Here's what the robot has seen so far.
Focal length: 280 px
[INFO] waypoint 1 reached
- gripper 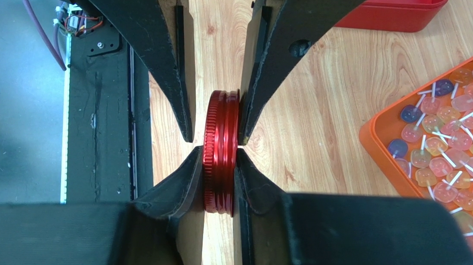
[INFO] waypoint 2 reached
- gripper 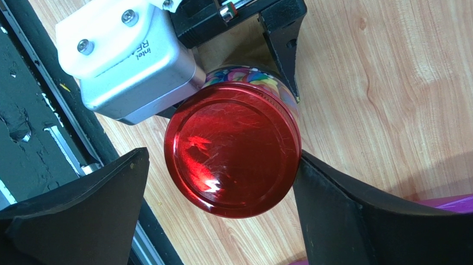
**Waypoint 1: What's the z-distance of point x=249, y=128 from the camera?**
14.2 cm

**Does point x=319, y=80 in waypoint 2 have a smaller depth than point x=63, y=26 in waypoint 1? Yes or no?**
yes

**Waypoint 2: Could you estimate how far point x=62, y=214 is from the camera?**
6.9 cm

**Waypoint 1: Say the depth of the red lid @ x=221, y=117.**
12.5 cm

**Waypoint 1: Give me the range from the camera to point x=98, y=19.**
48.8 cm

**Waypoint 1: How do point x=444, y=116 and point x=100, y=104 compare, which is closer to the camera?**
point x=444, y=116

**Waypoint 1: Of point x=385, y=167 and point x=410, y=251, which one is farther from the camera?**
point x=385, y=167

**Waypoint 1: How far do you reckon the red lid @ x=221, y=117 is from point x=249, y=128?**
2.2 cm

